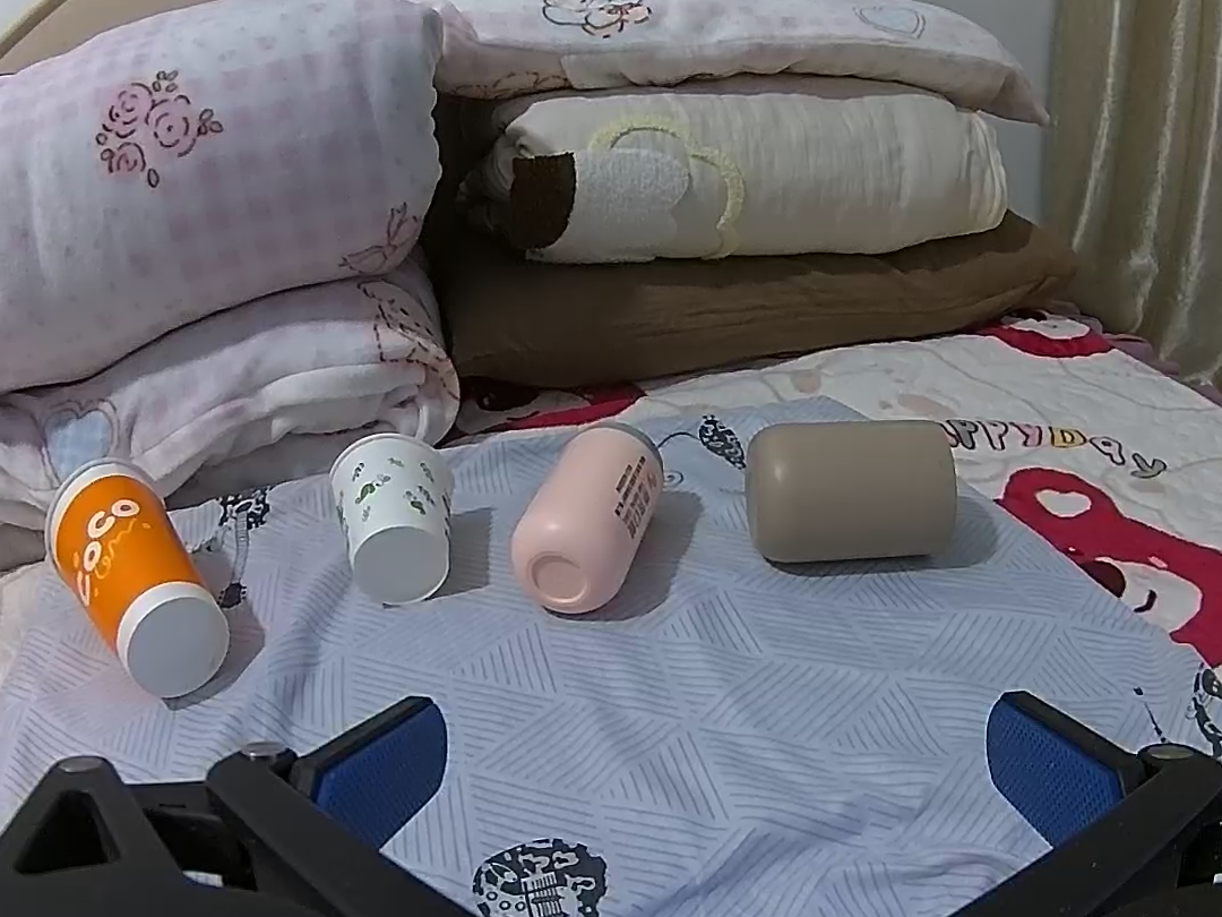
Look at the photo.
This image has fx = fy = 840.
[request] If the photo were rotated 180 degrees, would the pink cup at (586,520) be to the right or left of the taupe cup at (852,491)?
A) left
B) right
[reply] B
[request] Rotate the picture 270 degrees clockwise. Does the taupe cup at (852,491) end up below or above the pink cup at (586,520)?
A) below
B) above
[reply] B
